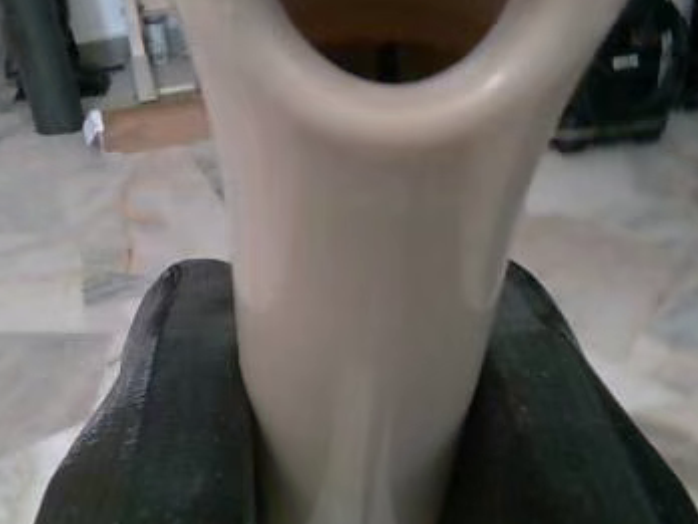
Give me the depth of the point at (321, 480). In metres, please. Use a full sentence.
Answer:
In this image, the depth of the point at (321, 480) is roughly 0.07 m.
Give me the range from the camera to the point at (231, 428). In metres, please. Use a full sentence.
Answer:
The camera depth at the point at (231, 428) is 0.07 m.
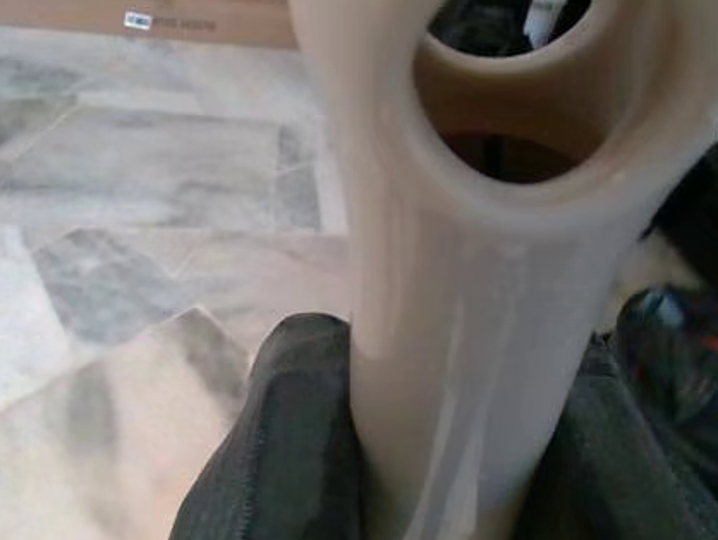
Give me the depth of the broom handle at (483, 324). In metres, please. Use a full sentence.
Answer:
In this image, the depth of the broom handle at (483, 324) is roughly 0.06 m.
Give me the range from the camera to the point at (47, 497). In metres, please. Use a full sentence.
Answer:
The camera depth at the point at (47, 497) is 0.79 m.
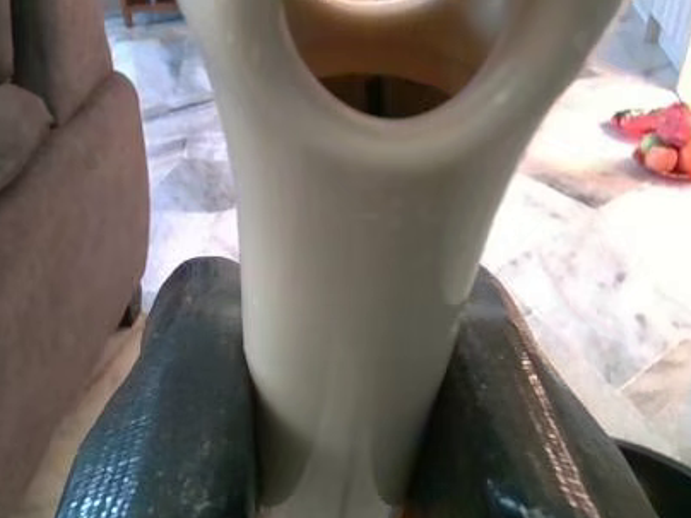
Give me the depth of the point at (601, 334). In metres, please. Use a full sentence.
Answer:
In this image, the depth of the point at (601, 334) is roughly 1.19 m.
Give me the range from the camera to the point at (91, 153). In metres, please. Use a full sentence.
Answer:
The camera depth at the point at (91, 153) is 0.89 m.
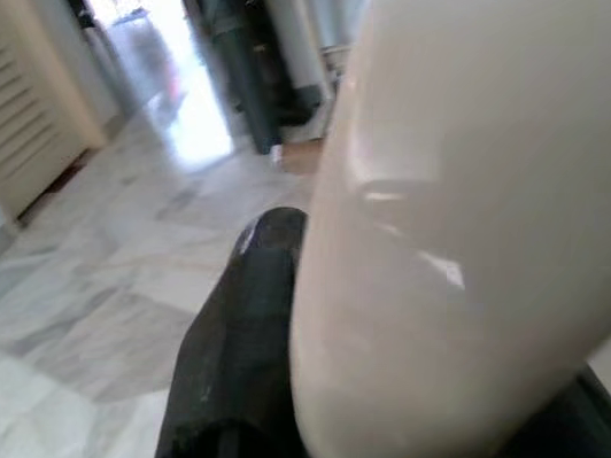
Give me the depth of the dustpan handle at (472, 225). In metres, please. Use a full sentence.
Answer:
In this image, the depth of the dustpan handle at (472, 225) is roughly 0.06 m.
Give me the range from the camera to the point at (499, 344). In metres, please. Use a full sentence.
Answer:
The camera depth at the point at (499, 344) is 0.06 m.
